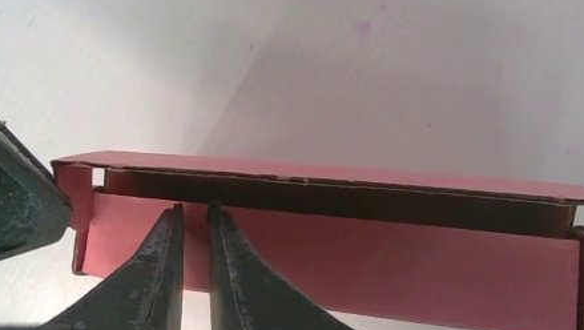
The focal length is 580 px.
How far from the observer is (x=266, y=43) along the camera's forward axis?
0.234 meters

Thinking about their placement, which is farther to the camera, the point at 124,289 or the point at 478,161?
the point at 478,161

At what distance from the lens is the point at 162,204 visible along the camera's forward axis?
143 millimetres

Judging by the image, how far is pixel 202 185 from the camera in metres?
0.144

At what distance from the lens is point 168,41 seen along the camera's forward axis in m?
0.239

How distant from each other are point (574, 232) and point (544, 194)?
10mm

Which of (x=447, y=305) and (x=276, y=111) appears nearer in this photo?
(x=447, y=305)

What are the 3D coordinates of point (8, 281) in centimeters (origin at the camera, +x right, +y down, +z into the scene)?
(-12.4, 5.1, 23.7)

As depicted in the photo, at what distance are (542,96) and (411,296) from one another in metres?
0.115

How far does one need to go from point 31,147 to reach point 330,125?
13.1cm

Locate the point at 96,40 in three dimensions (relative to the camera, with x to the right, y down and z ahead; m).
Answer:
(-0.086, -0.055, 0.242)

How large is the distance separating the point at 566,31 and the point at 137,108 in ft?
0.543

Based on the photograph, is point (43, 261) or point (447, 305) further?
point (43, 261)

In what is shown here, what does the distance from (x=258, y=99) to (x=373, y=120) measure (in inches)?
1.79

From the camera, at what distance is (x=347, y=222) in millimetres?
140

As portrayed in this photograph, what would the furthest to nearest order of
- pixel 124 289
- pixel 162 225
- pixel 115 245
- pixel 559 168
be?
pixel 559 168 → pixel 115 245 → pixel 162 225 → pixel 124 289

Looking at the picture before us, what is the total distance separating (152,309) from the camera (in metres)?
0.081

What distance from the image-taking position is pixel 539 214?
138mm

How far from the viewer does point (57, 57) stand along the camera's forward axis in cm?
24.4

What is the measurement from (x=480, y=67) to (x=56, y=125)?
0.571 feet

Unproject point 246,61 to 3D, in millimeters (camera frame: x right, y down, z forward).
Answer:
(-19, -42, 234)

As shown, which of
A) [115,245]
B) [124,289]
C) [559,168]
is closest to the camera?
[124,289]

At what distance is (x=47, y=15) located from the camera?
0.246 metres
